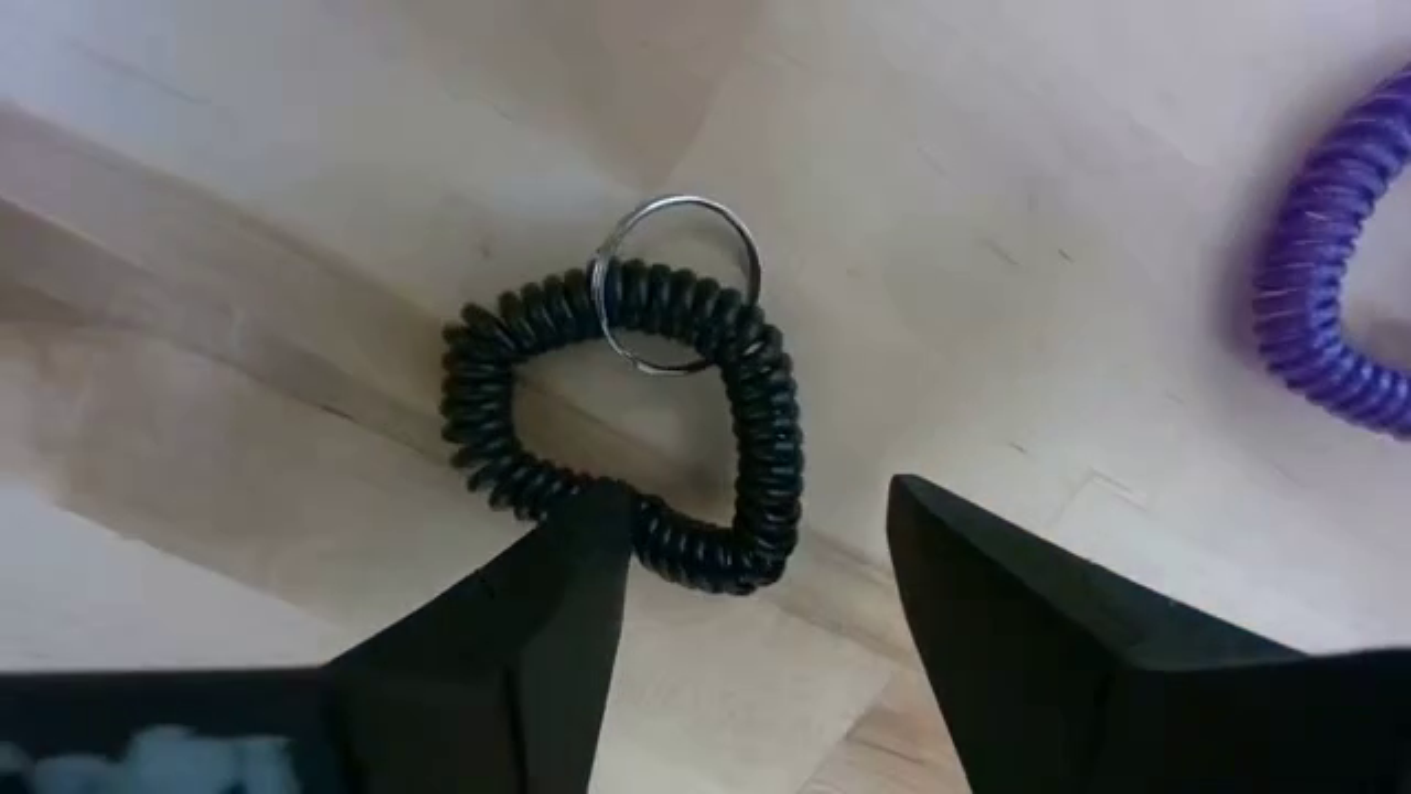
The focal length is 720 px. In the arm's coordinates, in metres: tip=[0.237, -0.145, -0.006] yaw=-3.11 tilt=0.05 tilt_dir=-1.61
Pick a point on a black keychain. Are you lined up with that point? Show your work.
Black keychain: pixel (629, 431)
Going straight down, the gripper lands at: (771, 510)
Error right in the picture ≈ -0.022 m
Error up in the picture ≈ 0.011 m
Picture right, in the arm's axes = (cos(yaw), sin(yaw)) = (cos(-3.11), sin(-3.11)) = (-1.000, -0.032)
Picture up, in the arm's axes = (-sin(yaw), cos(yaw)) = (0.032, -1.000)
Move = error right × picture right + error up × picture up = -0.022 × (-1.000, -0.032) + 0.011 × (0.032, -1.000) = (0.022, -0.010) m
New position = tip + move = (0.237, -0.145) + (0.022, -0.010) = (0.259, -0.155) m
Length of the move = √(0.022² + (-0.010)²) = 0.024 m
Lined up (within 0.02 m)? 0.024 ≥ 0.02, so no
